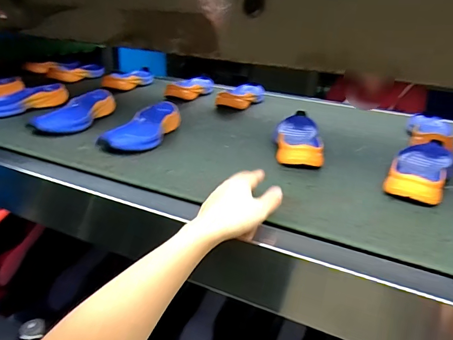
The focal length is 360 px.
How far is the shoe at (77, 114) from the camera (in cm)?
76.0
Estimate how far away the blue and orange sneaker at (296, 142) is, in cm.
71.3
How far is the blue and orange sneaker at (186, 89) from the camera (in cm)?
106.3
